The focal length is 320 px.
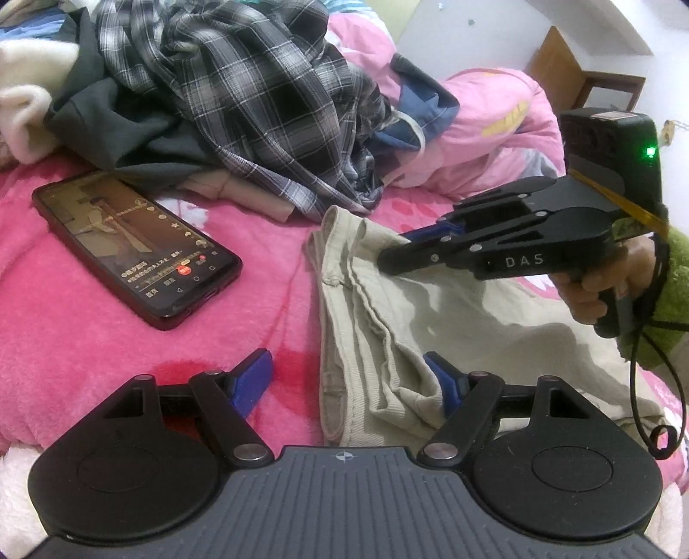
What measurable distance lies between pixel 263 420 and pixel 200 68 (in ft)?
0.799

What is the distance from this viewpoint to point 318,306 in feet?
0.646

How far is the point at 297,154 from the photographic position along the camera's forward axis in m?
0.249

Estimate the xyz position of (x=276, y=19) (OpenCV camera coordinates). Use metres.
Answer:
(-0.056, -0.217, 0.194)

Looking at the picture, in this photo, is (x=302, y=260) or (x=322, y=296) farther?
(x=302, y=260)

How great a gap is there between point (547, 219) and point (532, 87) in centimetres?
81.6

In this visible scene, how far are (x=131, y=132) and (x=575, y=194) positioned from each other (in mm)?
305

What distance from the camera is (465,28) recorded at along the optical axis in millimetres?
1912

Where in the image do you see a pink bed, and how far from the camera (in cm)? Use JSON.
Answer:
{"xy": [86, 327], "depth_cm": 11.1}

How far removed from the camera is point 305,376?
15.1 cm

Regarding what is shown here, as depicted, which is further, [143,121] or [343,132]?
[343,132]

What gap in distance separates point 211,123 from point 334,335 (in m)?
0.181

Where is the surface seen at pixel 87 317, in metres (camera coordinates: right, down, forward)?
(-0.121, 0.016, 0.115)

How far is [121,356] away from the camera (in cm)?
11.1

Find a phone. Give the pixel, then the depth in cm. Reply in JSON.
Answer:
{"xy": [134, 245], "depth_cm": 15.7}

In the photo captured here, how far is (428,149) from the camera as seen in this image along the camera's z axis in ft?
1.548

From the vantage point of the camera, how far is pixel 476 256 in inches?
6.45

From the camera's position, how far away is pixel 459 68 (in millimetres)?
2126

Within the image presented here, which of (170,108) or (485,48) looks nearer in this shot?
(170,108)
